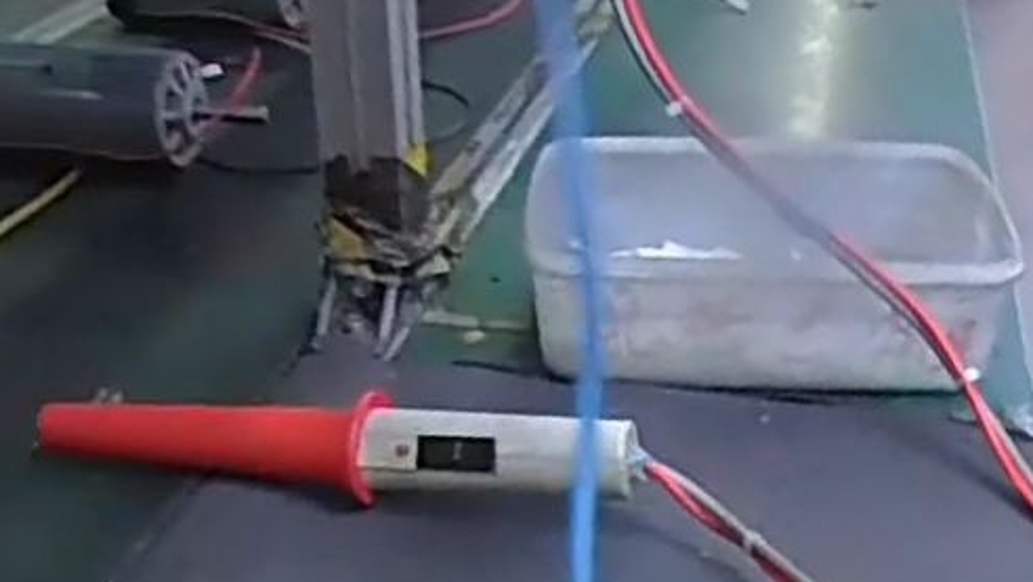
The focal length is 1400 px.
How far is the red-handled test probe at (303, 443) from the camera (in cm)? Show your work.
Opposite edges: (42, 447), (636, 431)
Actual span: about 23.5 cm
Span in the image = sqrt((636 - 42)^2 + (447 - 431)^2) = 594 px
Depth = focal length * actual span / span in the image = 1400 * 23.5 / 594 = 55.4 cm
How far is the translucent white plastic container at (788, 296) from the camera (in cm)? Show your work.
Opposite edges: (525, 255), (1022, 267)
Actual span: about 24.1 cm
Span in the image = sqrt((1022 - 525)^2 + (267 - 255)^2) = 497 px
Depth = focal length * actual span / span in the image = 1400 * 24.1 / 497 = 67.9 cm
